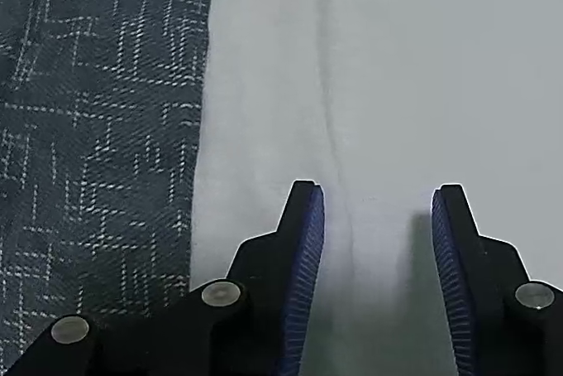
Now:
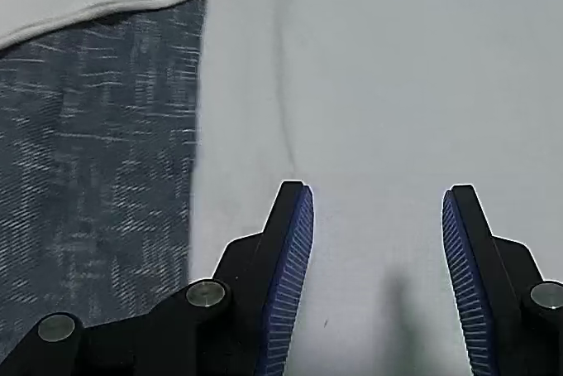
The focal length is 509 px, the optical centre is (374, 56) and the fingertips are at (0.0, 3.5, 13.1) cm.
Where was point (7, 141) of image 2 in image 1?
out of view
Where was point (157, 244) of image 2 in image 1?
[140, 265]
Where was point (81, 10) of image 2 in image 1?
out of view
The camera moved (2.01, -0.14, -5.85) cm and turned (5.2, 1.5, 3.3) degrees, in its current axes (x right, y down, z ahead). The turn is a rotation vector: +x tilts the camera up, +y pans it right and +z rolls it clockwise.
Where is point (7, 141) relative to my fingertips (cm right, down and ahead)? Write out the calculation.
In image 1: out of view, so can't triangulate
Depth: about 15.0 cm
Right of the camera: about -13.6 cm
Down from the camera: about 3.1 cm
From the fingertips = (right, down, depth) - fingertips = (-13.6, 3.1, 15.0) - (0.0, 3.5, 13.1) = (-13.6, -0.4, 1.9) cm
Would the fingertips close on that exact spot? no
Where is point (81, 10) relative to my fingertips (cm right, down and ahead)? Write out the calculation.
In image 1: out of view, so can't triangulate
Depth: about 18.7 cm
Right of the camera: about -12.3 cm
Down from the camera: about -1.9 cm
From the fingertips = (right, down, depth) - fingertips = (-12.3, -1.9, 18.7) - (0.0, 3.5, 13.1) = (-12.3, -5.4, 5.6) cm
Would the fingertips close on that exact spot? no
